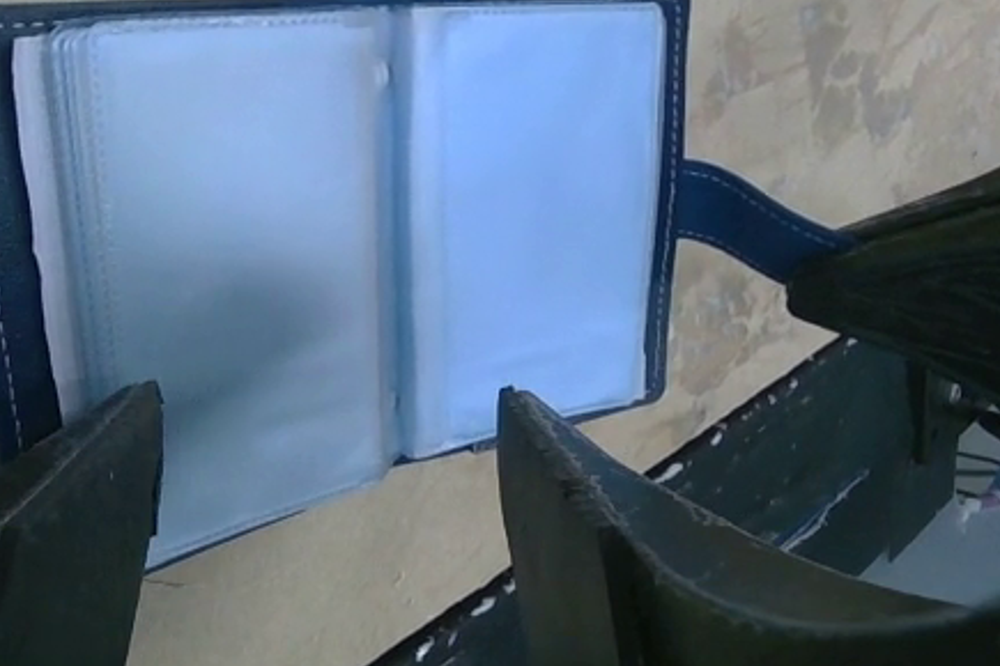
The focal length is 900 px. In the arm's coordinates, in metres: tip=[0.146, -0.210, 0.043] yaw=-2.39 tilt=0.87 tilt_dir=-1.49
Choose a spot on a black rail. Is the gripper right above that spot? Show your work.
Black rail: pixel (729, 478)
Going straight down, the gripper lands at: (259, 370)
Offset right in the image ≈ 0.185 m
Offset up in the image ≈ -0.079 m
Image right, in the arm's axes = (cos(yaw), sin(yaw)) = (cos(-2.39), sin(-2.39)) = (-0.731, -0.683)
Image up, in the arm's axes = (-sin(yaw), cos(yaw)) = (0.683, -0.731)
Move = offset right × image right + offset up × image up = 0.185 × (-0.731, -0.683) + (-0.079) × (0.683, -0.731) = (-0.189, -0.069) m
Target = tip + move = (0.146, -0.210) + (-0.189, -0.069) = (-0.043, -0.279) m
Length of the move = √((-0.189)² + (-0.069)²) = 0.201 m
Lined up (within 0.02 m)? 0.201 ≥ 0.02, so no
